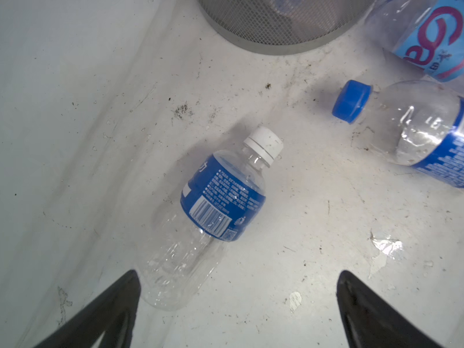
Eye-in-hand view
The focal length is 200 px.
Q1. How much distance separates the camera from the white-capped bottle at pixel column 217, row 204 (centimeters)? Tell me briefly.
A1. It's 14.7 cm away.

Q2. left/right + up/down from the gripper's centerline to the white-capped bottle at pixel column 217, row 204
(Unit: centimeters) Reply in plain English.
A2. 1.6 cm left and 0.1 cm up to line up with the white-capped bottle at pixel column 217, row 204.

